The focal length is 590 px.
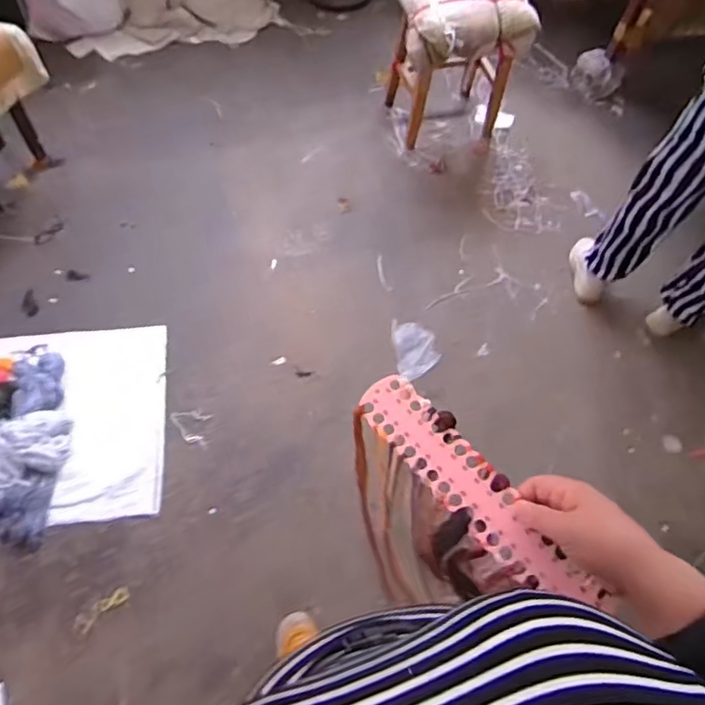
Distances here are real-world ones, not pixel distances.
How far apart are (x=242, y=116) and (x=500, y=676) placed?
85.30 inches

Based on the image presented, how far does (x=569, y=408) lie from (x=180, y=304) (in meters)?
1.211

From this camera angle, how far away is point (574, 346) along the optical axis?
181.7 centimetres

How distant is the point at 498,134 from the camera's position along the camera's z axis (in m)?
2.278

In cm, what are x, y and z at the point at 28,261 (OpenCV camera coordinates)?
(-100.2, -28.2, 181.2)

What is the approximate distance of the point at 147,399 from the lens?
1.622m

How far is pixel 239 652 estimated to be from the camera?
1.417 meters

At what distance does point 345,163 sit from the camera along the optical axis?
205.9 centimetres

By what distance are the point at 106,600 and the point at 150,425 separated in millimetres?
441

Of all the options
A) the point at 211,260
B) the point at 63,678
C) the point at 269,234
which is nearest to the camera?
the point at 63,678

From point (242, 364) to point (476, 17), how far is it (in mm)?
1274

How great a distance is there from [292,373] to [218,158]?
3.000 feet

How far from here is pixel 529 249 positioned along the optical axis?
1930mm

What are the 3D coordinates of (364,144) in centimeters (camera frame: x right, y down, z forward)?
(4.4, -73.3, 206.9)

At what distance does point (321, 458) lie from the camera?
1590mm

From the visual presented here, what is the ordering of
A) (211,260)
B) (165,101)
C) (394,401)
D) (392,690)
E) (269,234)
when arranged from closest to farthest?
1. (392,690)
2. (394,401)
3. (211,260)
4. (269,234)
5. (165,101)

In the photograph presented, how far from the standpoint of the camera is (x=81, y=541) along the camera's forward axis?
4.907ft

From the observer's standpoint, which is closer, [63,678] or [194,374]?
[63,678]

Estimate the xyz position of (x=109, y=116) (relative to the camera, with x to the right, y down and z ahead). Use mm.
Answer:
(-895, -867, 2157)

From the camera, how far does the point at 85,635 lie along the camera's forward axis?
1.323m

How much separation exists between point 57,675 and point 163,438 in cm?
58.2

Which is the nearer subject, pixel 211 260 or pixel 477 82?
pixel 211 260

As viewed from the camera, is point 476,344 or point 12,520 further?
point 476,344
